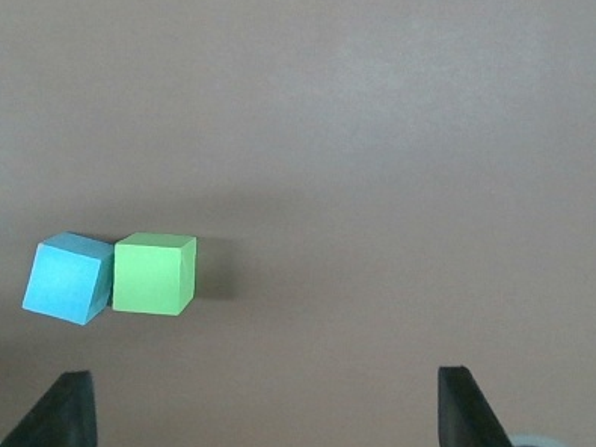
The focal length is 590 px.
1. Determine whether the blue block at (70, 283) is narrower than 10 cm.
yes
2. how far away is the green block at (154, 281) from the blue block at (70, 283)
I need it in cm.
Just about 7.6 cm.
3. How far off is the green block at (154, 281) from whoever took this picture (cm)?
Maybe 51.3 cm.
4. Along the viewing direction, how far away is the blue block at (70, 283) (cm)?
Approximately 51.5 cm.
